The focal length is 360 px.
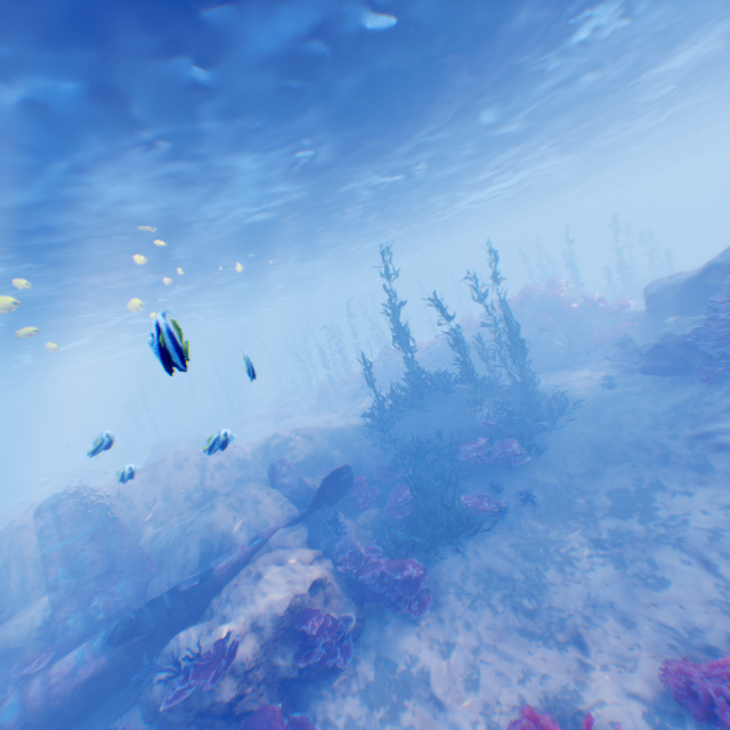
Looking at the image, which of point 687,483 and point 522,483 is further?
point 522,483

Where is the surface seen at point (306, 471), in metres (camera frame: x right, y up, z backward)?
(-2.33, -4.22, -14.45)

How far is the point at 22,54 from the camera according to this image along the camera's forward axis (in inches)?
259

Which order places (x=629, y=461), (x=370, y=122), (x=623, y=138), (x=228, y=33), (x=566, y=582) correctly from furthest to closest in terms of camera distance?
(x=623, y=138)
(x=370, y=122)
(x=629, y=461)
(x=566, y=582)
(x=228, y=33)

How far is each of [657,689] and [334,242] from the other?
1121 inches

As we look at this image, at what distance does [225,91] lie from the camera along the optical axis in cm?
916

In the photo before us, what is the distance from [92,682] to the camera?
849 cm

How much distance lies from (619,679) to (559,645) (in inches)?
52.1

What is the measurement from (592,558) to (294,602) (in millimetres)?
7361

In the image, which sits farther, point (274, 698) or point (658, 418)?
point (658, 418)

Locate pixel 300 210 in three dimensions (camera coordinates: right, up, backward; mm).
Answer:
(-3413, 8184, -19328)

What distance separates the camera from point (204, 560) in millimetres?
10914

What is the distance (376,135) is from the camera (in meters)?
14.1

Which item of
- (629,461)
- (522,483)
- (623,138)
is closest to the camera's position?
(629,461)

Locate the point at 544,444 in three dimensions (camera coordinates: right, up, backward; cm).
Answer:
(655, -289, -1330)

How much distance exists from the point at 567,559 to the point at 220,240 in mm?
20240

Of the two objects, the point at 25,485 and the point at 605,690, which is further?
the point at 25,485

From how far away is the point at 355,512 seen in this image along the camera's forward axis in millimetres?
12773

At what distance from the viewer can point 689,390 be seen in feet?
36.8

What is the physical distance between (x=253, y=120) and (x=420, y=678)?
594 inches

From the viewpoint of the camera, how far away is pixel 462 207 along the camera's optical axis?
32375 mm

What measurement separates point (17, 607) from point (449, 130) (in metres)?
24.2

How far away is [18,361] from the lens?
32562 mm
